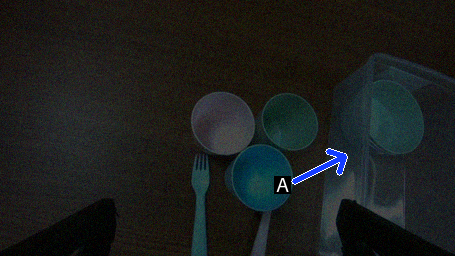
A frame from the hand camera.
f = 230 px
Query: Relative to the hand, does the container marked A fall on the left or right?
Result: right
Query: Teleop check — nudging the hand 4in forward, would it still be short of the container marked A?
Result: yes
